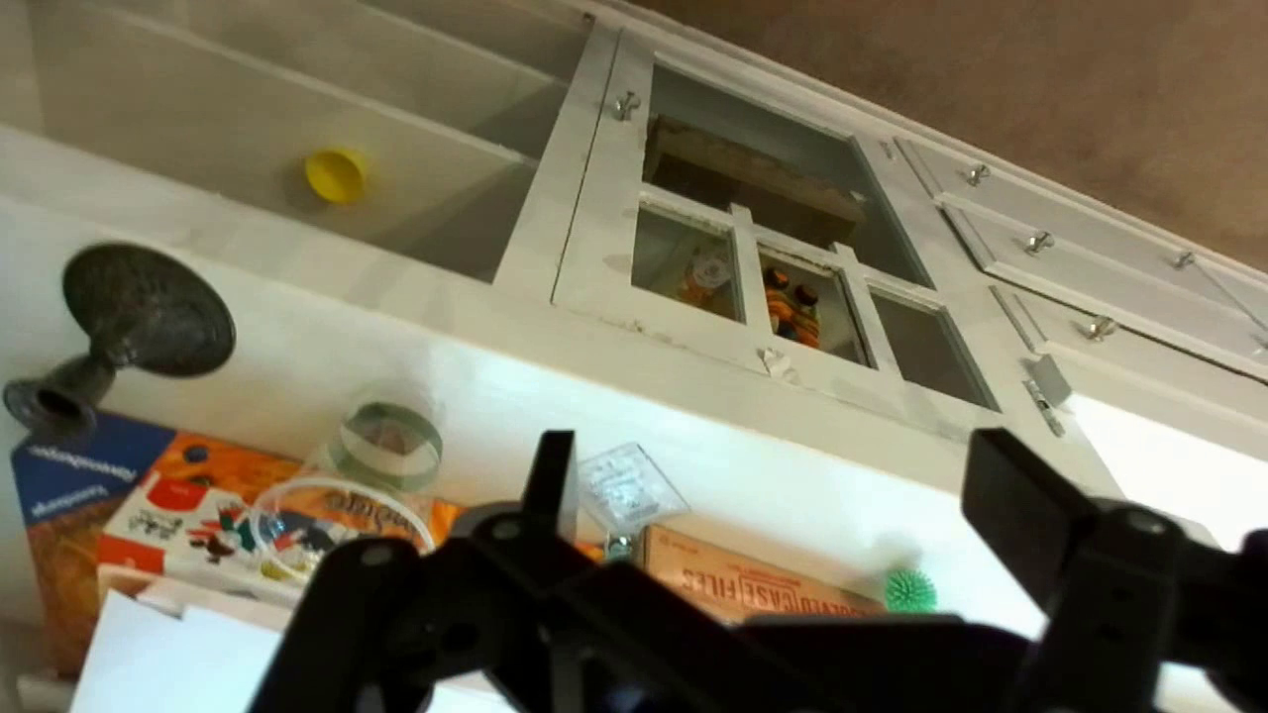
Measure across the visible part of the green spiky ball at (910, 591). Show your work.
Real span ≈ 3.6 cm
Endpoints: (885, 591), (935, 591)
Span in the image = 935 - 885 = 50 px
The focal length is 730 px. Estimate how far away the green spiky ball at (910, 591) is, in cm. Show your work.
Distance = focal length · real span / span in the image = 730 · 3.6 / 50 = 52.6 cm
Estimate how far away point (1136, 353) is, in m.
0.87
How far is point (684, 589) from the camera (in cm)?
50.0
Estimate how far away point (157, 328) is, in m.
0.44
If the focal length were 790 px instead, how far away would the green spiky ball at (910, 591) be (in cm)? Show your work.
Distance = focal length · real span / span in the image = 790 · 3.6 / 50 = 56.9 cm
